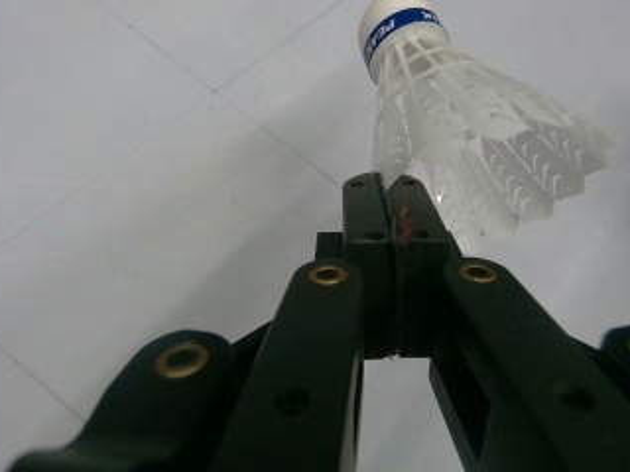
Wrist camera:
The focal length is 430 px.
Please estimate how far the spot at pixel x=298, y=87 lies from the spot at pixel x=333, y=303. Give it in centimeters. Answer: Just about 15.3 cm.
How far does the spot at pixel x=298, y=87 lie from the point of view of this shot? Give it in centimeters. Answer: Maybe 20.0 cm.
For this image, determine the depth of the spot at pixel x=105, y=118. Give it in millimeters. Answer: Maybe 181 mm.
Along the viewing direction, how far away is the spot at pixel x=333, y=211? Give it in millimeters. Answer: Estimated at 175 mm.
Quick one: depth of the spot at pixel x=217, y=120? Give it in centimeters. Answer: The depth is 18.7 cm.
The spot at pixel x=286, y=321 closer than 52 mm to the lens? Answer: no
